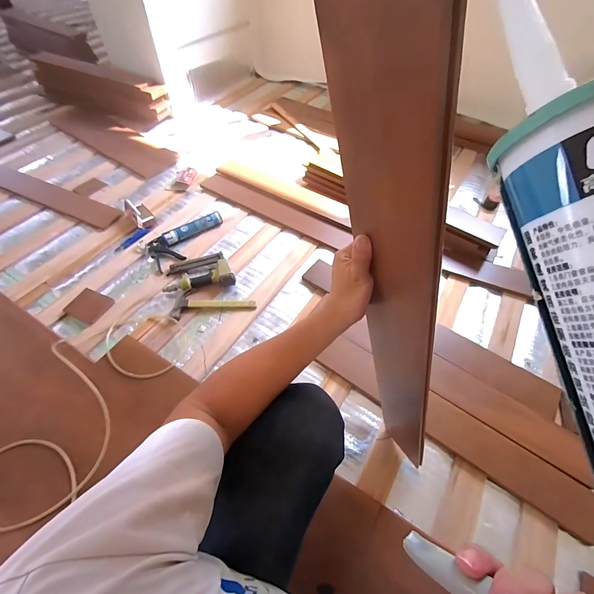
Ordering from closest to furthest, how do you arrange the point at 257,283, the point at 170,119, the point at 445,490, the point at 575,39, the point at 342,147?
the point at 342,147, the point at 445,490, the point at 257,283, the point at 575,39, the point at 170,119

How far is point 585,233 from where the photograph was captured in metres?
0.111

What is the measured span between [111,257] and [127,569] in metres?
1.364

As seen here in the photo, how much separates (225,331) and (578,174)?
3.394 ft

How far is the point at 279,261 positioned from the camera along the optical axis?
1287 millimetres

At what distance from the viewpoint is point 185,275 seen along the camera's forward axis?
1.170 m

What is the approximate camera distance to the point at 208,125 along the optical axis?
2116 mm

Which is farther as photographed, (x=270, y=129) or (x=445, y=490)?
(x=270, y=129)

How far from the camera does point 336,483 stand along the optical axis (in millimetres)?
744

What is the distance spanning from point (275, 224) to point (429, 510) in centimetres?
121.8

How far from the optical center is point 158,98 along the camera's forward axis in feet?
6.656

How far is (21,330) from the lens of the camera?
1.107m

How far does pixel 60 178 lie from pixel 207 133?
0.893 metres

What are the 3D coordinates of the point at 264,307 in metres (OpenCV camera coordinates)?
(-0.124, 0.044, 1.134)

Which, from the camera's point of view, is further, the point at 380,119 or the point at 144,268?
the point at 144,268

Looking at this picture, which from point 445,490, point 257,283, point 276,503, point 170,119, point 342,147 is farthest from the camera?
point 170,119

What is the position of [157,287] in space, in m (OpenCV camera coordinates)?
(-0.547, -0.034, 1.190)

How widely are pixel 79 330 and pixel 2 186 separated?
1194 millimetres

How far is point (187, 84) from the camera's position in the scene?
2.122m

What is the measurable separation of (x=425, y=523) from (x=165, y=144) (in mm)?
2160

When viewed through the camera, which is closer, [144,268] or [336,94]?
[336,94]

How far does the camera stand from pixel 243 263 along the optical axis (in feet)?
4.175

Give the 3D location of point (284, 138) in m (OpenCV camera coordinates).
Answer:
(-0.078, -1.011, 1.984)
